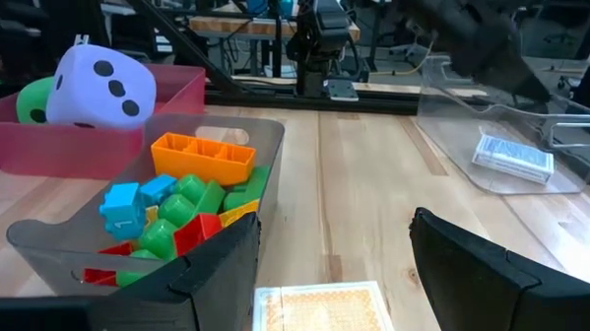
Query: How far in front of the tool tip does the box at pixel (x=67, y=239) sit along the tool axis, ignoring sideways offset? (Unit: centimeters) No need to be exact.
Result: 9
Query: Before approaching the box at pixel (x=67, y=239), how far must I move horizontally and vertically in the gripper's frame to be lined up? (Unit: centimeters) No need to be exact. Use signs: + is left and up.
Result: [17, -6]
